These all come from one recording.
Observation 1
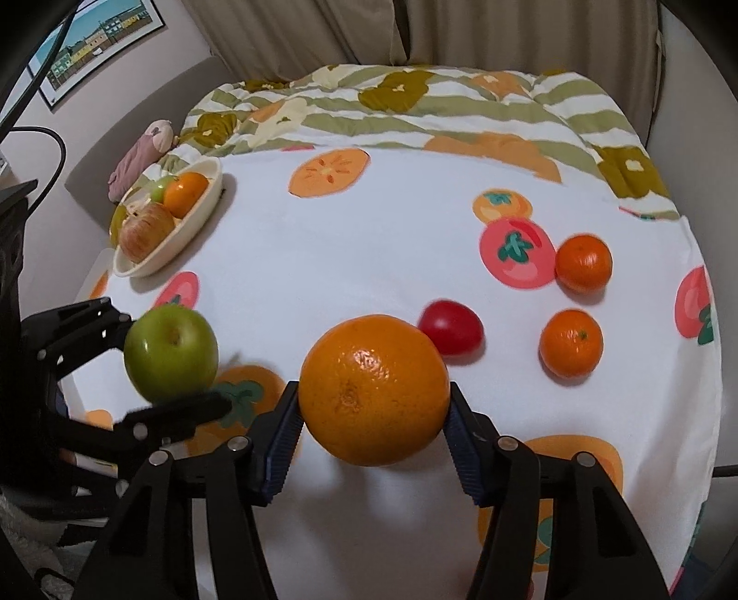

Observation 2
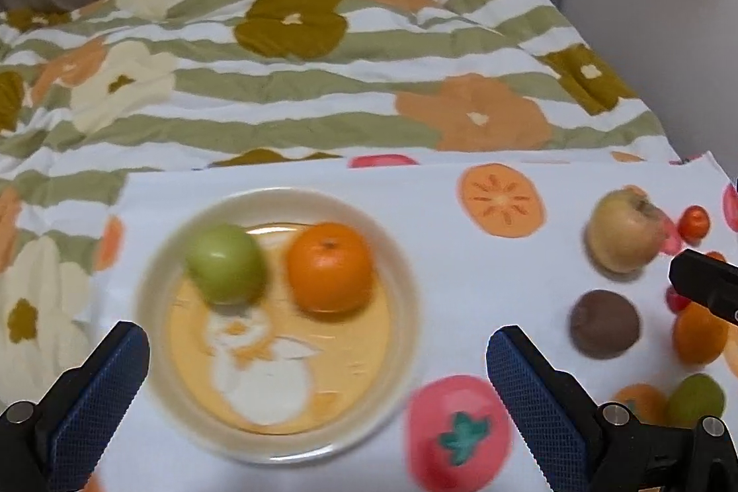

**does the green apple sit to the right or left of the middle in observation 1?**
left

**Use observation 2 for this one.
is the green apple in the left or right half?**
left

